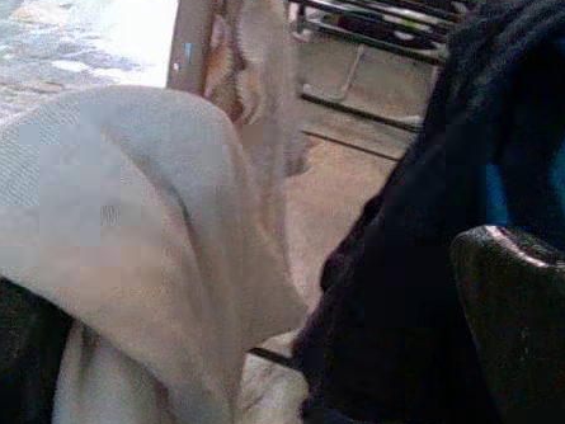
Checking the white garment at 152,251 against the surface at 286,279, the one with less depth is the white garment at 152,251.
